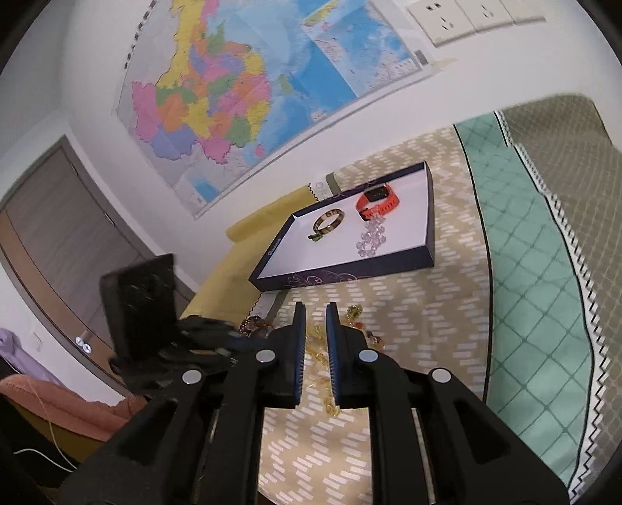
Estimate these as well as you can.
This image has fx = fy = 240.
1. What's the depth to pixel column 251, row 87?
~42.1 centimetres
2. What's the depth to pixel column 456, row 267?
~19.9 centimetres
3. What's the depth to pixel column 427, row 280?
~21.5 centimetres
